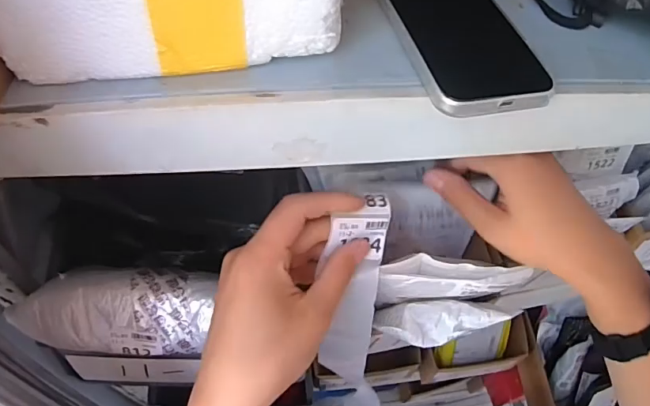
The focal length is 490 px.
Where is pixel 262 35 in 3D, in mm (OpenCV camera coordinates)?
(-30, -81, 226)

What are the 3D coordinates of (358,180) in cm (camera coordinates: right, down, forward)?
(2.7, -1.8, 39.2)

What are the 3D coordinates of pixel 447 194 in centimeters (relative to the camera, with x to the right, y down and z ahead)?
(8.4, -0.5, 32.8)

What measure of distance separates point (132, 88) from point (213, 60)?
4.6 cm

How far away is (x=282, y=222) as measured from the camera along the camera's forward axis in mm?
270

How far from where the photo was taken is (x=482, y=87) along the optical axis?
230 millimetres

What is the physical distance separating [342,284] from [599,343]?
0.644 feet

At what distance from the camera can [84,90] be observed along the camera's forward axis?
0.231 meters

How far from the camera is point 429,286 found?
0.319 m

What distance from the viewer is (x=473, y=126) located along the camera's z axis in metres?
0.264

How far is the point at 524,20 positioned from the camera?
287mm

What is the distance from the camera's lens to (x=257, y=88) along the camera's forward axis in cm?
23.8

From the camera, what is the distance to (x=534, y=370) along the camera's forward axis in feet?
2.193

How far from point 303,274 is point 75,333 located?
17.9 centimetres

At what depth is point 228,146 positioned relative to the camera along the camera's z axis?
0.250 meters
